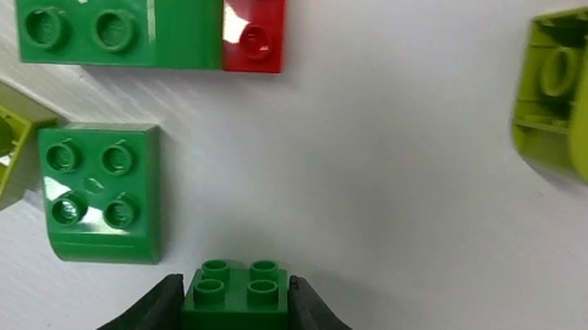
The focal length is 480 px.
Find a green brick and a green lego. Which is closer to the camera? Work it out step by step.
Green brick: at (234, 315), depth: about 13.4 cm
Green lego: at (100, 0), depth: about 10.8 cm
Comparison: 10.8 < 13.4
Closer to the camera: green lego
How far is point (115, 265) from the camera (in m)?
0.17
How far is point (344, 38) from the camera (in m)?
0.14
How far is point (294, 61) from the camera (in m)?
0.15
